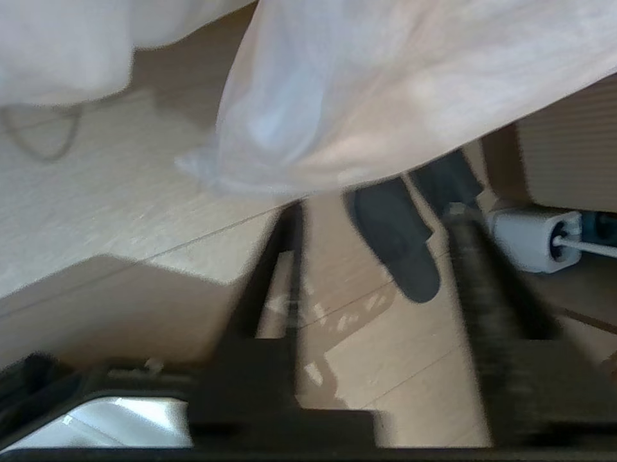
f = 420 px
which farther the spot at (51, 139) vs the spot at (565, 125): the spot at (565, 125)
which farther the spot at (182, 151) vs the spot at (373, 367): the spot at (373, 367)
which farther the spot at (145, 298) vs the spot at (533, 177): the spot at (533, 177)
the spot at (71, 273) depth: 56 cm
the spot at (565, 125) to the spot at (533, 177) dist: 13 cm
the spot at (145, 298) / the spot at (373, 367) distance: 45 cm
